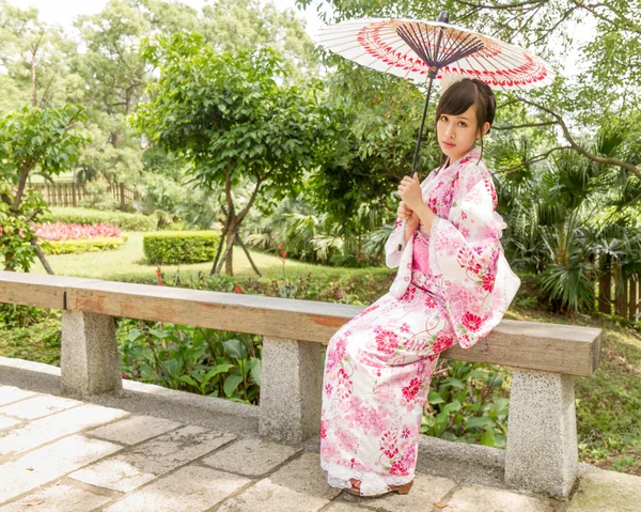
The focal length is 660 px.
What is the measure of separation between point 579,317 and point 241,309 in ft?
22.0

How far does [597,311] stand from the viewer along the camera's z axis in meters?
8.79

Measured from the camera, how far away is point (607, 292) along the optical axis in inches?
346

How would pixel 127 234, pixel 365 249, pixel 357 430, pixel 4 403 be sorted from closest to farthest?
pixel 357 430, pixel 4 403, pixel 365 249, pixel 127 234

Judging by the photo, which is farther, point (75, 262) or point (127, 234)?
point (127, 234)

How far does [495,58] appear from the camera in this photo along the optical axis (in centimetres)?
257

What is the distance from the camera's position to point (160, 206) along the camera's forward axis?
19969 millimetres

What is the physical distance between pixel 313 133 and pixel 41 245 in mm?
3182

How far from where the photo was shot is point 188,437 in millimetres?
2863

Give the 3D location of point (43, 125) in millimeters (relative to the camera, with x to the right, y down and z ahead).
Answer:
(-2571, -1209, 6098)

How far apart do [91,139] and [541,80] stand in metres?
5.21

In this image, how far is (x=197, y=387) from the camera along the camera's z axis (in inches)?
150

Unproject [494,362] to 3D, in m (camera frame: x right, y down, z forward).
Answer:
(0.62, 0.38, 2.34)

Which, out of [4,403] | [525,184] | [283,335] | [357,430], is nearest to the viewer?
[357,430]

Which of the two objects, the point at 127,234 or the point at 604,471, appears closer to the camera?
the point at 604,471

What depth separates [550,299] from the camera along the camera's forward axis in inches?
324

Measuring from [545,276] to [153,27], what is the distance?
899 inches

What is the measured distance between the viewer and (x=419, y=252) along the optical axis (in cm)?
251

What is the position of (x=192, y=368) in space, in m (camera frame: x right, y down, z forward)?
(-0.78, 0.69, 4.02)

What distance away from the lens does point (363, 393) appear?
226 cm

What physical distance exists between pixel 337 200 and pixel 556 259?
2860mm

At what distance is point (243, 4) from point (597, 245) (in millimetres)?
23725

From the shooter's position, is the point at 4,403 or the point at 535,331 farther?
the point at 4,403
